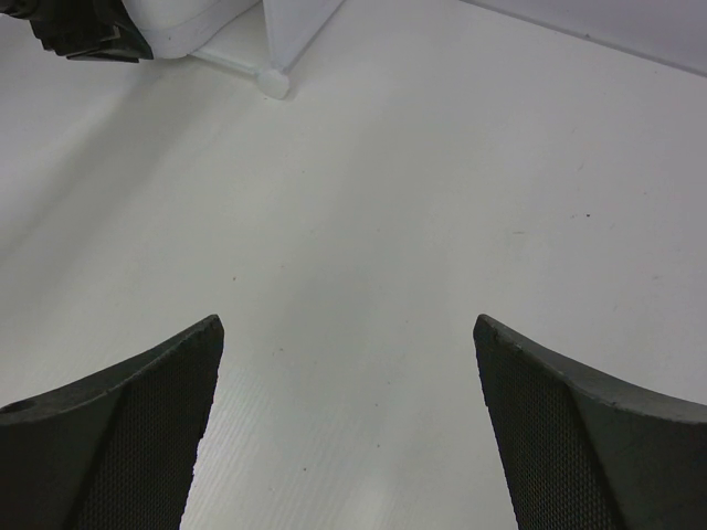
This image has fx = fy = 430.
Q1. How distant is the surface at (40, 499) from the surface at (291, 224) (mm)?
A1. Approximately 375 mm

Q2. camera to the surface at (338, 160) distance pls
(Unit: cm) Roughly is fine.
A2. Approximately 47 cm

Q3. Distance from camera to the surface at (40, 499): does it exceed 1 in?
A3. Yes

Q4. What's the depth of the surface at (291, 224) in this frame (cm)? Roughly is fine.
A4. Approximately 43 cm

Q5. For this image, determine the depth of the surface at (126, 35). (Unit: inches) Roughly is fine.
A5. Approximately 17 in

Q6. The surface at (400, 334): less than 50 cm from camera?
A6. Yes

